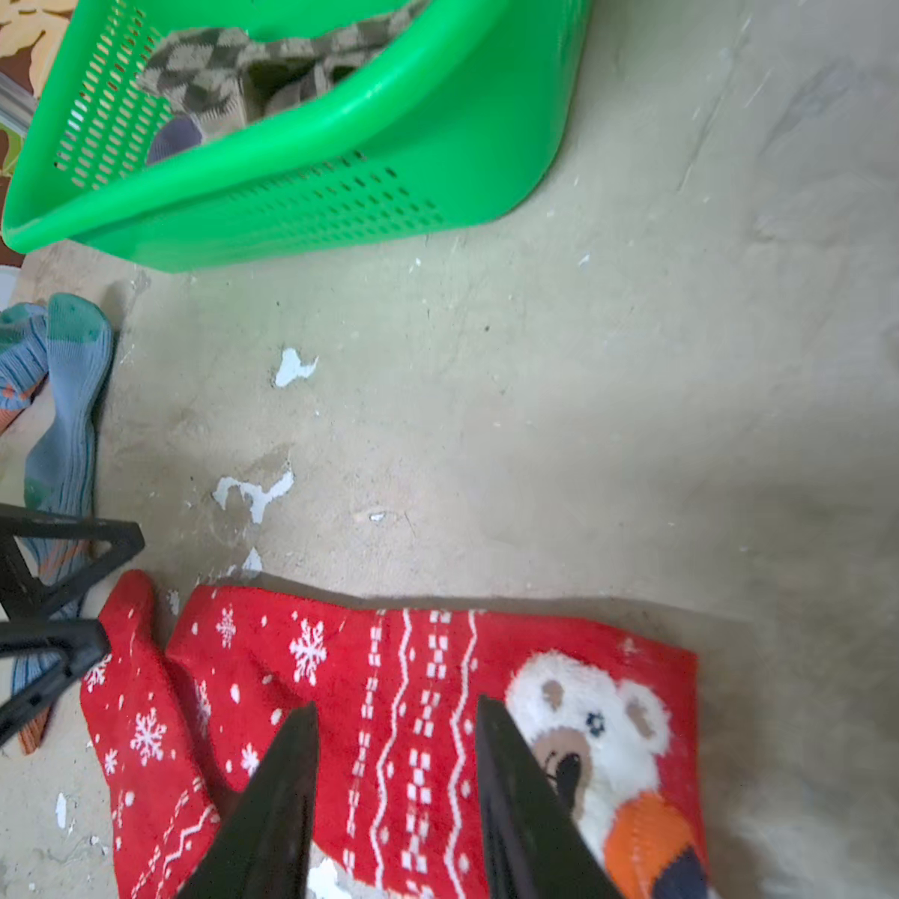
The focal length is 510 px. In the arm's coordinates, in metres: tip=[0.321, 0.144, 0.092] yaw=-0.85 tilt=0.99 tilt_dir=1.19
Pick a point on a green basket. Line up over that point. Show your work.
Green basket: at (426, 144)
Where the gripper would land: (529, 711)
Gap right in the picture ≈ 0.001 m
Gap up in the picture ≈ 0.157 m
Picture right, in the arm's axes = (cos(yaw), sin(yaw)) = (cos(-0.85), sin(-0.85)) = (0.660, -0.751)
Picture up, in the arm's axes = (-sin(yaw), cos(yaw)) = (0.751, 0.660)
Move = gap right × picture right + gap up × picture up = 0.001 × (0.660, -0.751) + 0.157 × (0.751, 0.660) = (0.119, 0.103) m
New position = tip + move = (0.321, 0.144) + (0.119, 0.103) = (0.440, 0.247) m
Distance to move = √(0.119² + 0.103²) = 0.157 m
Lined up before the move (within 0.02 m)? 0.157 ≥ 0.02, so no
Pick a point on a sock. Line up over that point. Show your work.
Sock: at (391, 672)
Where the gripper would land: (529, 711)
Gap right in the picture ≈ -0.049 m
Gap up in the picture ≈ 0.009 m
Picture right, in the arm's axes = (cos(yaw), sin(yaw)) = (cos(-0.85), sin(-0.85)) = (0.660, -0.751)
Picture up, in the arm's axes = (-sin(yaw), cos(yaw)) = (0.751, 0.660)
Move = gap right × picture right + gap up × picture up = -0.049 × (0.660, -0.751) + 0.009 × (0.751, 0.660) = (-0.026, 0.043) m
New position = tip + move = (0.321, 0.144) + (-0.026, 0.043) = (0.295, 0.187) m
Distance to move = √((-0.026)² + 0.043²) = 0.050 m
Lined up before the move (within 0.02 m)? 0.050 ≥ 0.02, so no
